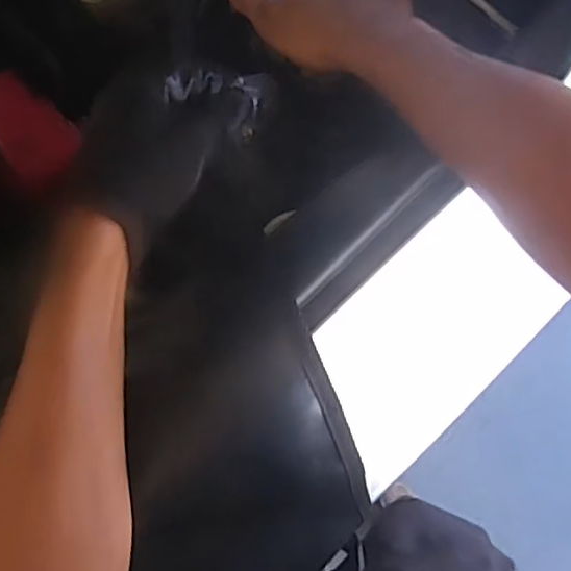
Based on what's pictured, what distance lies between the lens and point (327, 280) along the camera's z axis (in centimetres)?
39.1

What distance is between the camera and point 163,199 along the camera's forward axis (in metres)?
0.368

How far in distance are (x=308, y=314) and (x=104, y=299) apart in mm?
114

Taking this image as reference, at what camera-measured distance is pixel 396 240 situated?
1.316ft

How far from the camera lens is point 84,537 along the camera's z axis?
1.094 feet

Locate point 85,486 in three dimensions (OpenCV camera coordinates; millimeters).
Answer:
(-103, 102, 339)

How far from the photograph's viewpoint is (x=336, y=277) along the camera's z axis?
393 mm

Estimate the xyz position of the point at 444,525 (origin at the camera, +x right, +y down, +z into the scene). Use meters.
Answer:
(0.168, 0.257, 0.735)

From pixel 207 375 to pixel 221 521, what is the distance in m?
0.098

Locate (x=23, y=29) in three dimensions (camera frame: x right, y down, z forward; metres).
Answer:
(-0.209, -0.203, 0.522)

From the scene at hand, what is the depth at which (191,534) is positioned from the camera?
0.422 meters

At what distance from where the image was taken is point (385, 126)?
468mm

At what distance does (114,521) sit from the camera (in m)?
0.346

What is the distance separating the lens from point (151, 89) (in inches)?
15.34
